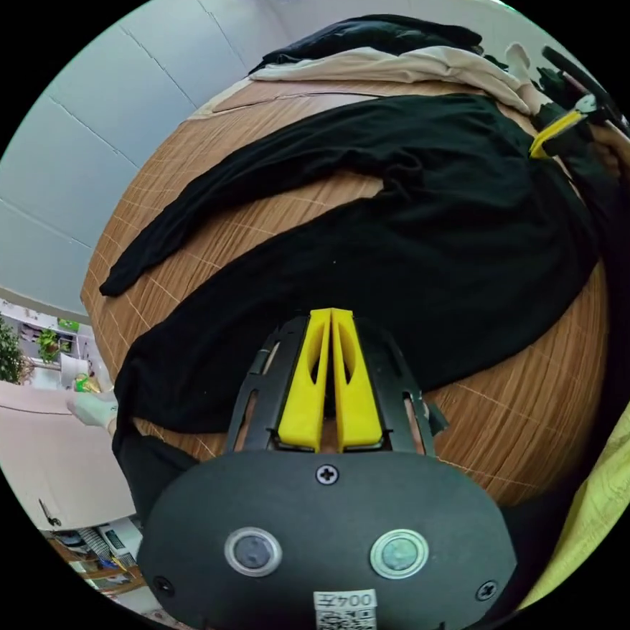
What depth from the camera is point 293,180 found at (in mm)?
274

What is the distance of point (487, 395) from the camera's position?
0.16 m

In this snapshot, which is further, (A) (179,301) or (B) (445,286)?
(A) (179,301)

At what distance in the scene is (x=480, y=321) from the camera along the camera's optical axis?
17.0cm

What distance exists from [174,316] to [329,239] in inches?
10.52

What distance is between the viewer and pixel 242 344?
23.9 cm

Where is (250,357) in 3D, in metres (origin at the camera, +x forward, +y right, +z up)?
(0.233, -0.078, -0.051)

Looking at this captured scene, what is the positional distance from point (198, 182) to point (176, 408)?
45.3 cm

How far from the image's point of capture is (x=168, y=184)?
1.425 ft

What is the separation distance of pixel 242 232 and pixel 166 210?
30.8cm

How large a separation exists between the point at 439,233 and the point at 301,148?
0.27 metres

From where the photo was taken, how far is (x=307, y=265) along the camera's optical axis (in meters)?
0.23

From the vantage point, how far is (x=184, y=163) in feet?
1.45

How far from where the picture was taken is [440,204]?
0.661 ft

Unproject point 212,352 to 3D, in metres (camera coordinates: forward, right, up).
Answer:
(0.250, -0.137, -0.050)

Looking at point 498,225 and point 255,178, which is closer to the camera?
point 498,225

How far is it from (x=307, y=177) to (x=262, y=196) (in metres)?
0.08

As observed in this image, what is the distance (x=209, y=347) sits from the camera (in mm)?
253

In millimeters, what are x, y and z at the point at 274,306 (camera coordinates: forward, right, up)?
(236, -48, 10)

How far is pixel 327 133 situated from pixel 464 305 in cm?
35.8

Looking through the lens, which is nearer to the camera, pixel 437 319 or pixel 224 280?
pixel 437 319
